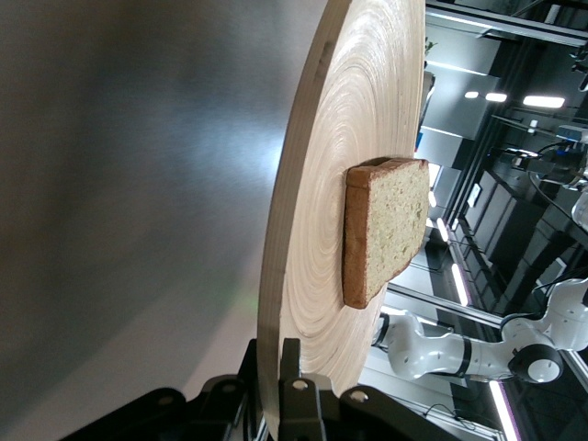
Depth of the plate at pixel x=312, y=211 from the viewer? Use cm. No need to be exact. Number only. 18
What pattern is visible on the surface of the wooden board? The board displays a pattern of curved wood-grain lines.
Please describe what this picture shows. A slice of bread rests on a round wooden board above a metallic surface, with dark gripper fingers at the edge of the view and a white robotic arm in the background.
